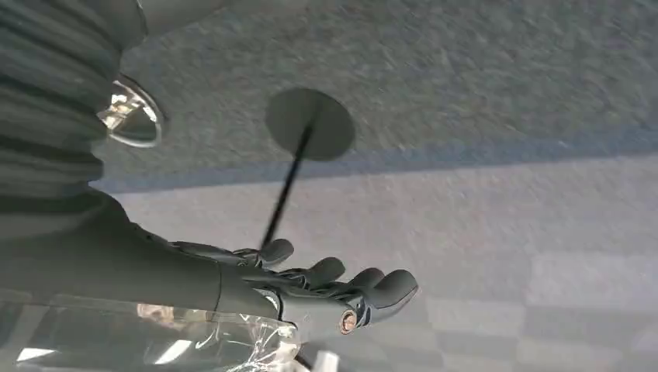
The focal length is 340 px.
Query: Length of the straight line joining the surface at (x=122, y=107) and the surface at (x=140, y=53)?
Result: Around 27 cm.
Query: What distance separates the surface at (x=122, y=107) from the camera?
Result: Depth: 116 cm.
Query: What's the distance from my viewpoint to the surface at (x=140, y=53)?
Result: Its depth is about 98 cm.
